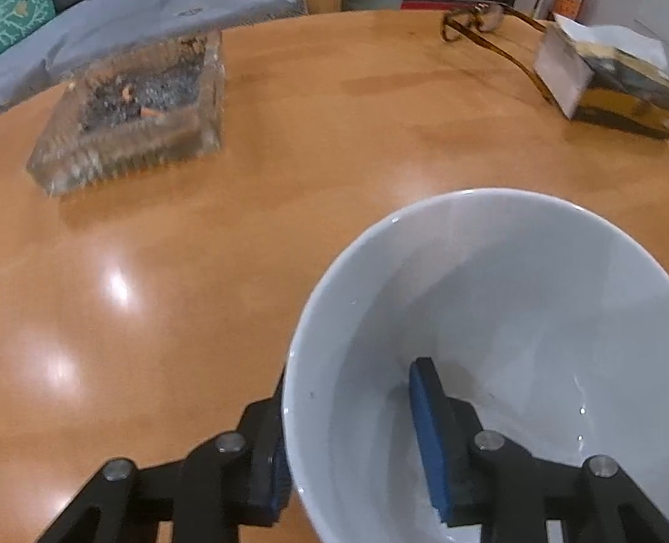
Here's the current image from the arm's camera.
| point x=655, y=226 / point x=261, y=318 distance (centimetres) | 30.1 |
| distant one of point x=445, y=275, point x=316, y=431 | point x=445, y=275 |
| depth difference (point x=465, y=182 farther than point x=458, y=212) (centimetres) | 13.3 |
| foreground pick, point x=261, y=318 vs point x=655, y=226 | point x=261, y=318 |
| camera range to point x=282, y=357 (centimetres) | 18.1 |
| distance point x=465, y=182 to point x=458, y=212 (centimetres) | 14.8 |
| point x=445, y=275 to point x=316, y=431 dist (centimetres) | 6.5 |
